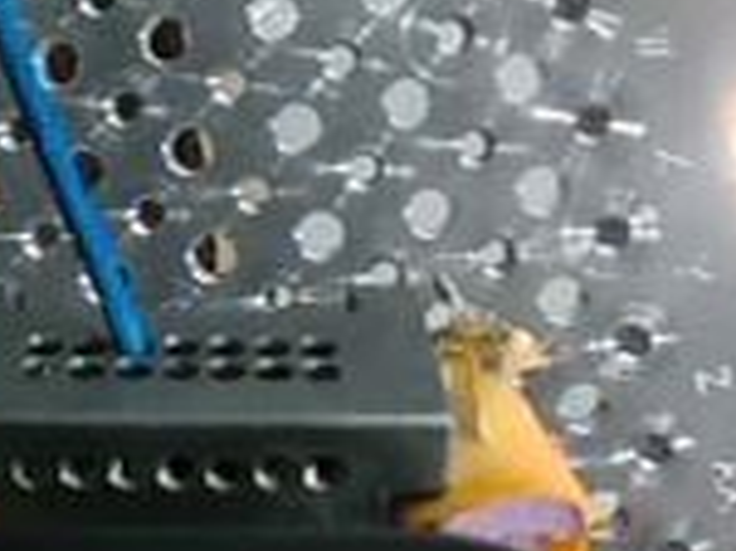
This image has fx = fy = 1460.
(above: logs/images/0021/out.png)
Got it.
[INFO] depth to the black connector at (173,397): 4.4 inches
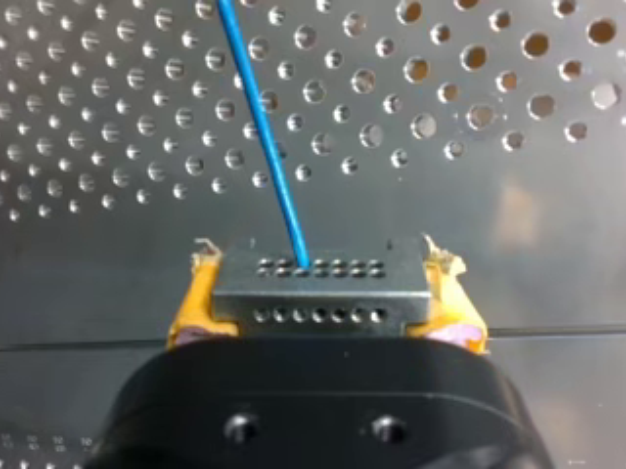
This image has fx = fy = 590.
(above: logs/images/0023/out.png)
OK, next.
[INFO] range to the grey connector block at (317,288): 4.4 inches
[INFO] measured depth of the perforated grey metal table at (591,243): 7.9 inches
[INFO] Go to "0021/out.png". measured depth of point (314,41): 10.7 inches
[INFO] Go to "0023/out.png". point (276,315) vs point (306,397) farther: point (276,315)
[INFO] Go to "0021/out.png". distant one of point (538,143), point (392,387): point (538,143)
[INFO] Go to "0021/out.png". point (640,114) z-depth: 11.0 inches
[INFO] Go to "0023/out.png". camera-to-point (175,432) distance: 2.8 inches
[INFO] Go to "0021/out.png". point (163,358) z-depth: 4.6 inches
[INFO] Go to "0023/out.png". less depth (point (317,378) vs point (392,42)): point (317,378)
